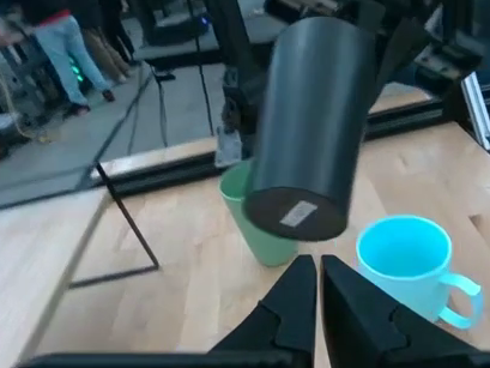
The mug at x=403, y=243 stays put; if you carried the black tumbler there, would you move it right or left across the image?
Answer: right
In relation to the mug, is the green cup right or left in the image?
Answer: left
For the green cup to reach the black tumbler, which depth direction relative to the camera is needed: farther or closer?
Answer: closer
